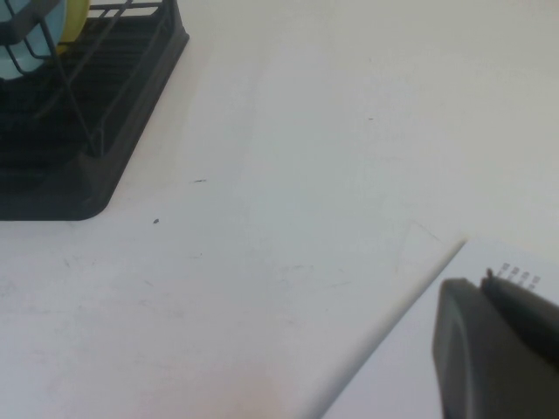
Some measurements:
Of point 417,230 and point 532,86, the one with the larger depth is point 532,86.
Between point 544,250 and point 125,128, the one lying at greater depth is point 125,128.
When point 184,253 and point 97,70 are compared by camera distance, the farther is point 97,70.
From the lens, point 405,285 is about 11.4 inches away.
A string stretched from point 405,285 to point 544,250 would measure 3.3 inches.
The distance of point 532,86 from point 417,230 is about 8.0 inches.
